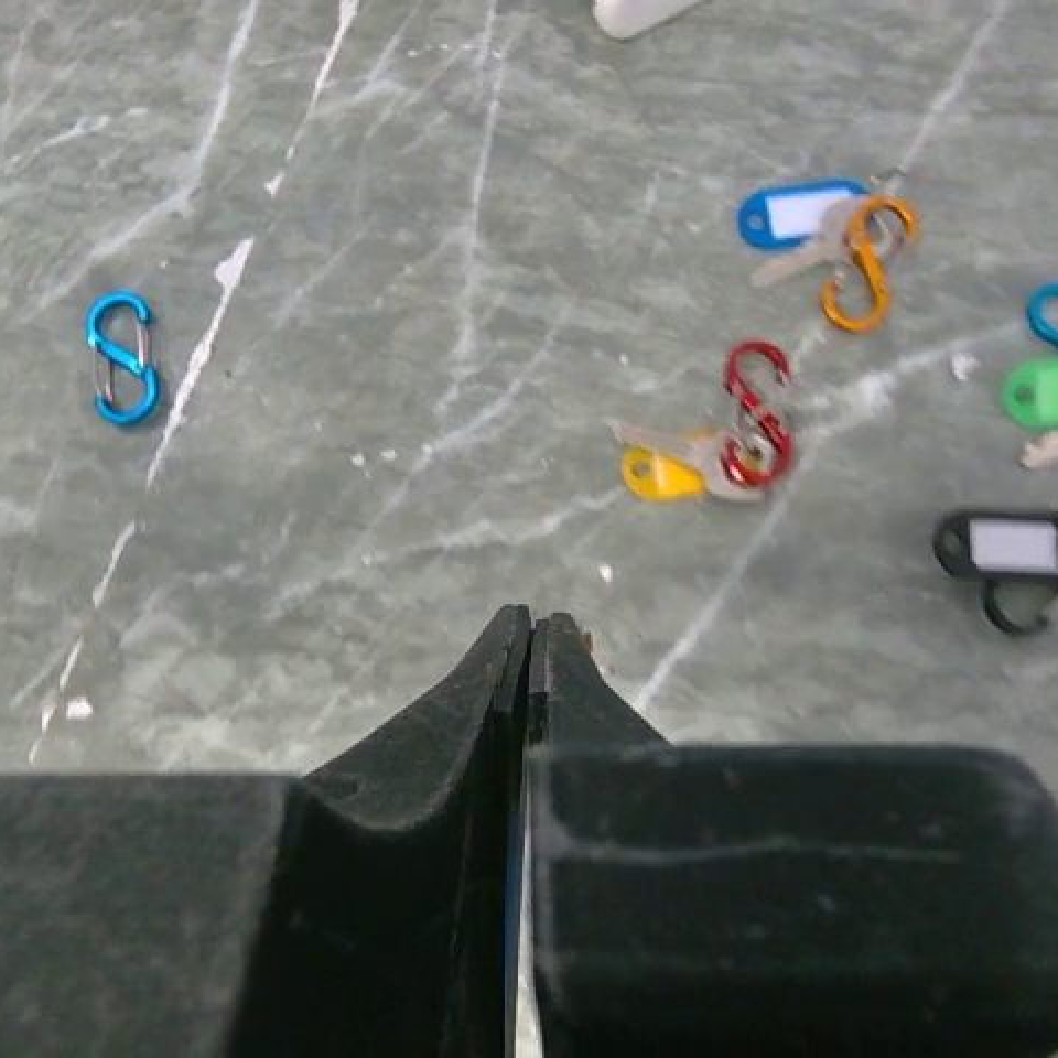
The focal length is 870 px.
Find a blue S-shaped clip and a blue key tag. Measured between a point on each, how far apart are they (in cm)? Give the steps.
Blue S-shaped clip: at (115, 358), depth ~ 30.6 cm
Blue key tag: at (781, 219), depth ~ 30.7 cm
Difference across the image ~ 24.2 cm
Depth difference = 30.7 - 30.6 = 0.1 cm
Straight-line distance = sqrt(difference across the image**2 + depth difference**2) = sqrt(24.2**2 + 0.1**2) = 24.2 cm
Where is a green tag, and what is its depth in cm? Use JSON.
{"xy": [1050, 391], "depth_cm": 28.3}
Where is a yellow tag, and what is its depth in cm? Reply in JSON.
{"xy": [657, 479], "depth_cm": 28.7}
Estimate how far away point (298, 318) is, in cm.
31.2
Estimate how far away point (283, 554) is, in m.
0.290
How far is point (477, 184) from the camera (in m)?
0.322
